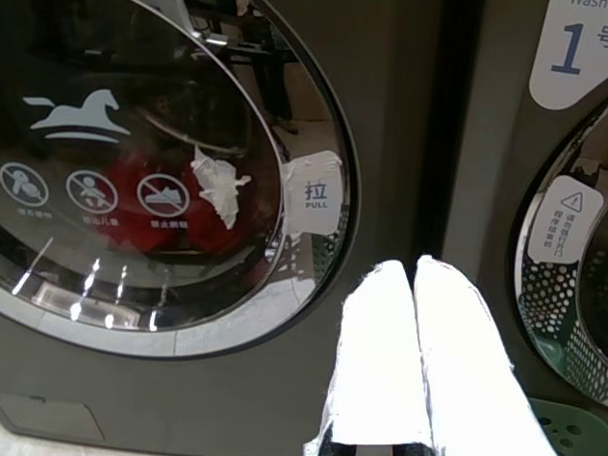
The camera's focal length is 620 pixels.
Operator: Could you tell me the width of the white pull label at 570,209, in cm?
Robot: 5.4 cm
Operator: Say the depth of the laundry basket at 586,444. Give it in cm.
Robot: 81.0 cm
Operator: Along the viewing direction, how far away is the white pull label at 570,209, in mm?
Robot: 579 mm
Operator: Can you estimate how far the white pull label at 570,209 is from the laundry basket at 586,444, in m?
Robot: 0.372 m
